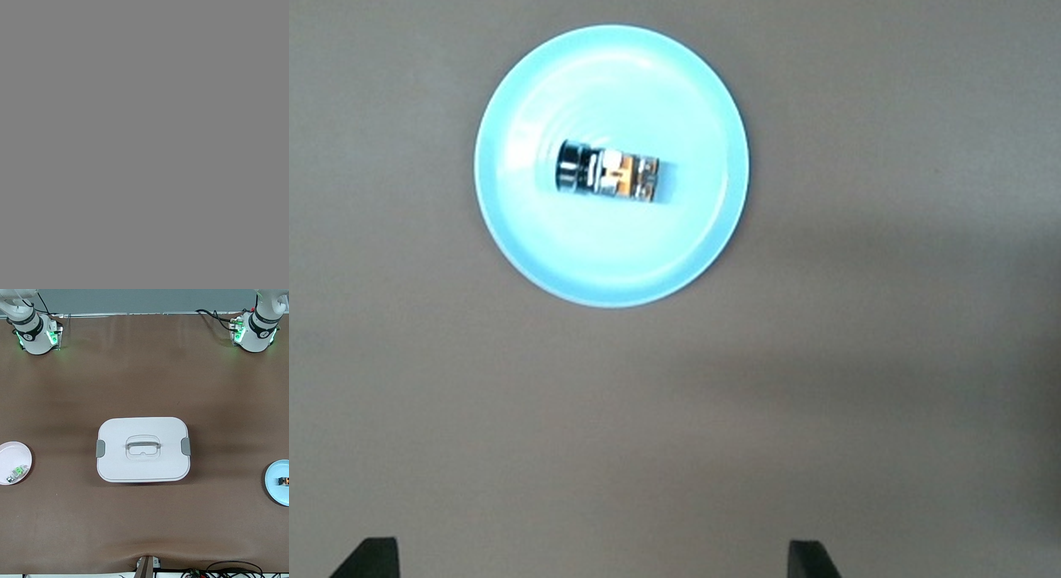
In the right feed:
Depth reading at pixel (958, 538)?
19.9 inches
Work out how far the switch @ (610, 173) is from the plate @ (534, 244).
3.2 inches
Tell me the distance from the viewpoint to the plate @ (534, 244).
18.3 inches
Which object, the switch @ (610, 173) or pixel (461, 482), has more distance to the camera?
pixel (461, 482)
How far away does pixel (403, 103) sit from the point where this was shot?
18.0 inches
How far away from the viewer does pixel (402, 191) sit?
18.4 inches
